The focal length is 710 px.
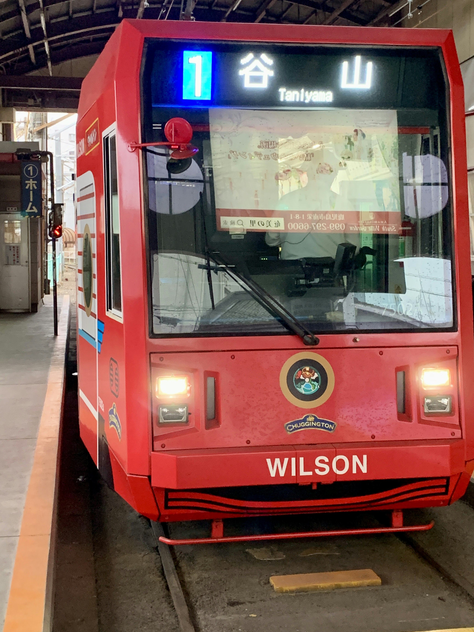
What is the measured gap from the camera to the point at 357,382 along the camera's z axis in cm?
396

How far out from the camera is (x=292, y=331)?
3.90 meters

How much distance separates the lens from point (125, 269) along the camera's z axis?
382 cm

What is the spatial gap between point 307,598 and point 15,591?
1524 millimetres

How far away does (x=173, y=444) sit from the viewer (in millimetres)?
3785

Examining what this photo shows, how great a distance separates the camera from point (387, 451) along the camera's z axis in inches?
153

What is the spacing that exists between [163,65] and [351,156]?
45.1 inches

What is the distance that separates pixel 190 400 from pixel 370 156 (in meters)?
1.69

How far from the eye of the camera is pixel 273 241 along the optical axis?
395 cm

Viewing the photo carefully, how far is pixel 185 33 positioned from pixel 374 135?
1188 mm

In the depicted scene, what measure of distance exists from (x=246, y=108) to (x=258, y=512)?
224cm

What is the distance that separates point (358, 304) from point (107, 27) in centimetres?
1532

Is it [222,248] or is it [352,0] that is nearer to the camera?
[222,248]

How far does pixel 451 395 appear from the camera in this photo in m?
4.02

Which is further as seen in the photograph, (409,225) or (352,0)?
(352,0)

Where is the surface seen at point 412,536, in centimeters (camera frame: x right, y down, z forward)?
(116, 146, 476)

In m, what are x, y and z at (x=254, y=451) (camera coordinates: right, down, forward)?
(0.09, 0.72, 3.80)

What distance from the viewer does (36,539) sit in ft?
13.3

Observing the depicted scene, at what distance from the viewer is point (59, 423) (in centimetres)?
672

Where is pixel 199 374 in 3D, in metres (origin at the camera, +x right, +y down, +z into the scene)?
(-0.20, 0.32, 3.82)

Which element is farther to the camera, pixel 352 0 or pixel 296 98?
pixel 352 0
